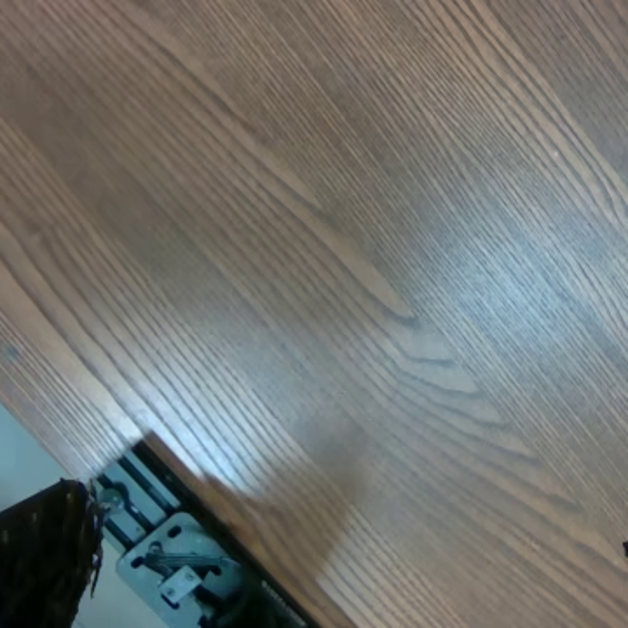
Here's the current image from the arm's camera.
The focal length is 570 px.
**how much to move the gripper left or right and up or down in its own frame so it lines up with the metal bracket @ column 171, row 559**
139 mm to the left, 249 mm down.

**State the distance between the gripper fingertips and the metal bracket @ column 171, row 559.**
350 mm.

